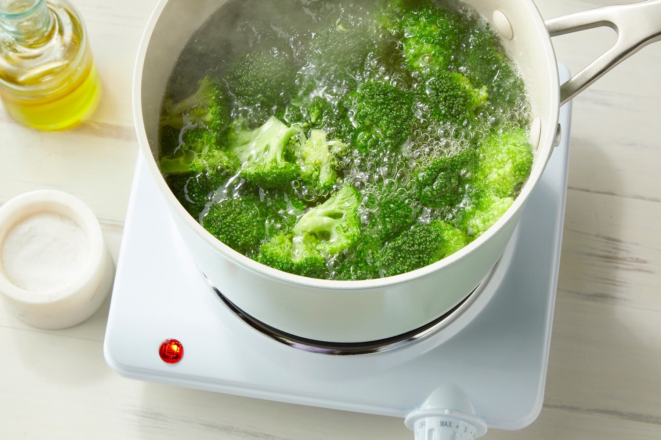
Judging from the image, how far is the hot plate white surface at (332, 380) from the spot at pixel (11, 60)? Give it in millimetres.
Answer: That's roughly 261mm.
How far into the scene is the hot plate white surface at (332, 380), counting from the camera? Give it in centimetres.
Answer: That's 50.0cm.
